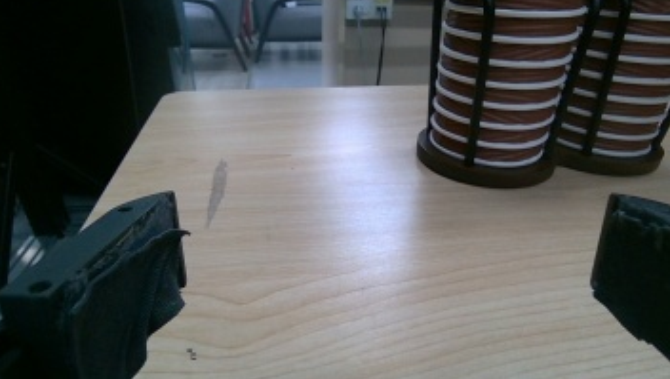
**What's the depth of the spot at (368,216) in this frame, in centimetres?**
around 25.7 centimetres

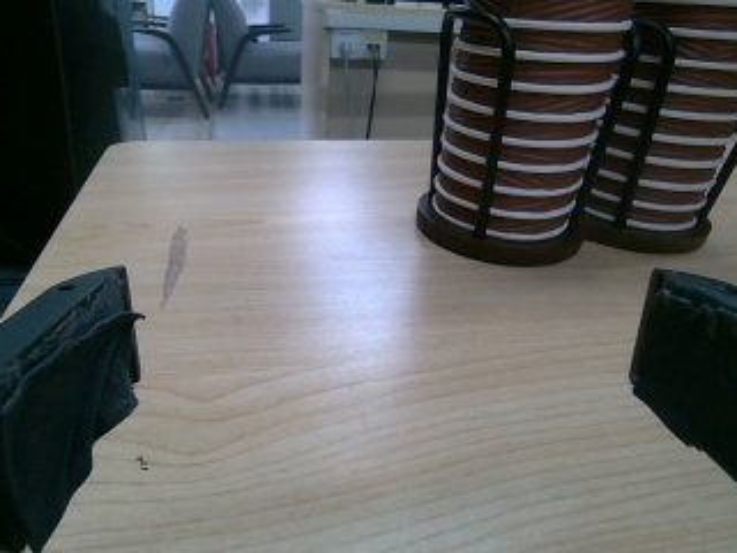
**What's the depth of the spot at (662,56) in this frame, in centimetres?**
around 28.8 centimetres

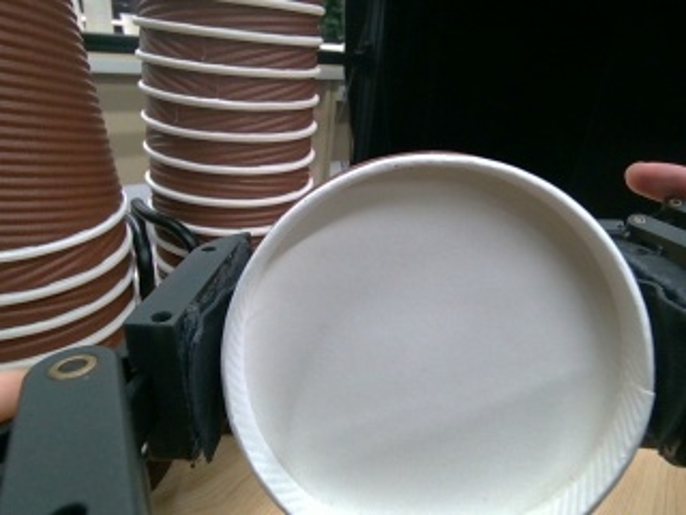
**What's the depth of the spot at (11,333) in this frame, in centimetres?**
around 17.0 centimetres

